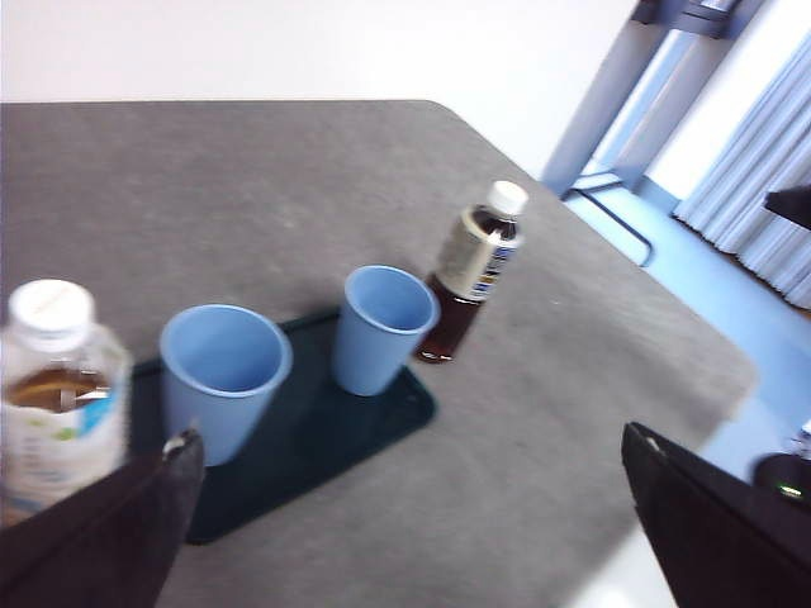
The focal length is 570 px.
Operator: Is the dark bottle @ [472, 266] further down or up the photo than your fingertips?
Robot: up
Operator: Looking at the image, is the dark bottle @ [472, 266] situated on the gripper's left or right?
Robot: right
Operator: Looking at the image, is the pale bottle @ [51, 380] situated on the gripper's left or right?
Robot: left
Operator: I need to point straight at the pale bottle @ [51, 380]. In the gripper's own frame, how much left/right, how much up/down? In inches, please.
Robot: left: 6.7 in, down: 2.2 in
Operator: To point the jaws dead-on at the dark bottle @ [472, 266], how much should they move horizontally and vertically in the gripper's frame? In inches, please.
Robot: right: 2.1 in, down: 3.3 in
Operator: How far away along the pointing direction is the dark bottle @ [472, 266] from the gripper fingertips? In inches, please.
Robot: 16.3 in
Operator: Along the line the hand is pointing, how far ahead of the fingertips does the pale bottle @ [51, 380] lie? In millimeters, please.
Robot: 135 mm
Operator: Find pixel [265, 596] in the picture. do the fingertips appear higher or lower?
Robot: higher
